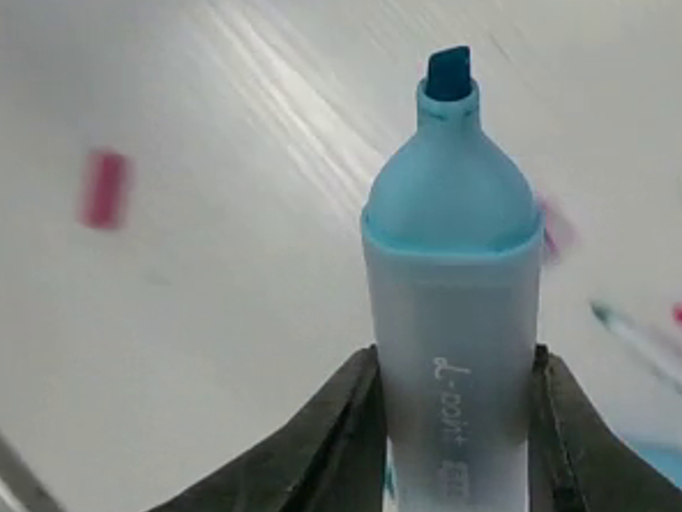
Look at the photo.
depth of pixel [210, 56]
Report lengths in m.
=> About 0.375m from the camera.
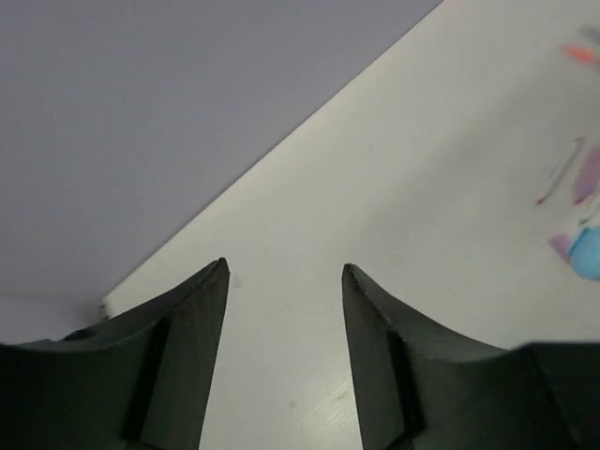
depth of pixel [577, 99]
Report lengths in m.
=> About 0.540m from the camera.
